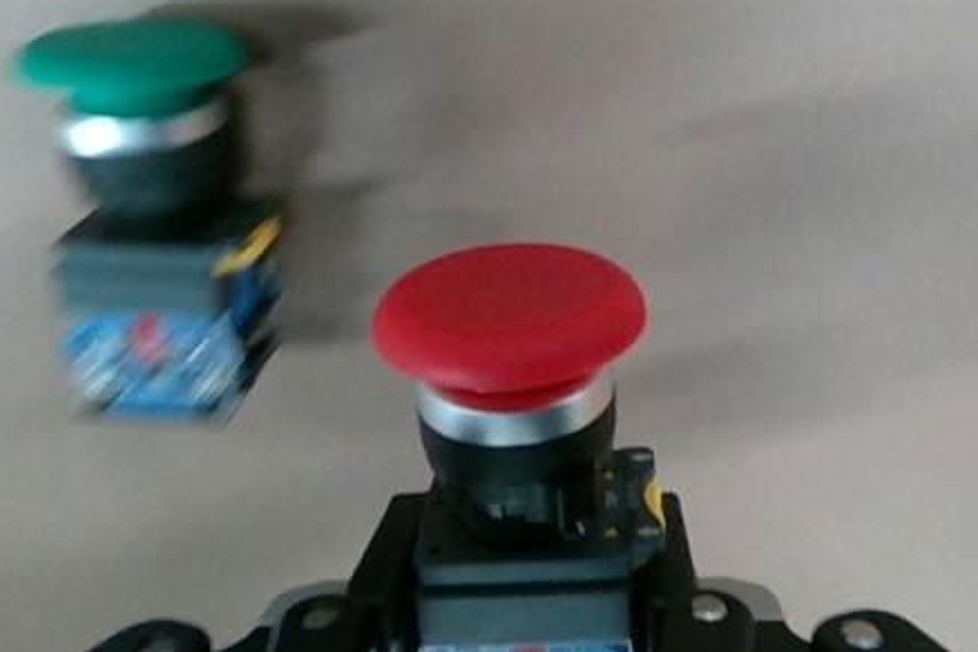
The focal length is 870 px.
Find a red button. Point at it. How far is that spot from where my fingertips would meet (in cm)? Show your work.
Where the fingertips would meet: pixel (533, 537), depth ≈ 16.4 cm
Red button: pixel (499, 324), depth ≈ 12.2 cm
Forward = object depth − fingertip depth = 12.2 − 16.4 = -4.2 cm
Right of the fingertips ≈ -0.2 cm
Down from the fingertips ≈ -4.5 cm
Distance = √(forward² + right² + down²) = √((-4.2)² + (-0.2)² + (-4.5)²) = 6.2 cm
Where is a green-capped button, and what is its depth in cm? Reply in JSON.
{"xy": [146, 68], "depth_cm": 16.1}
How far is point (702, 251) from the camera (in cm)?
19.8
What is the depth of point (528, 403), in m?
0.120
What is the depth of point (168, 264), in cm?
17.3
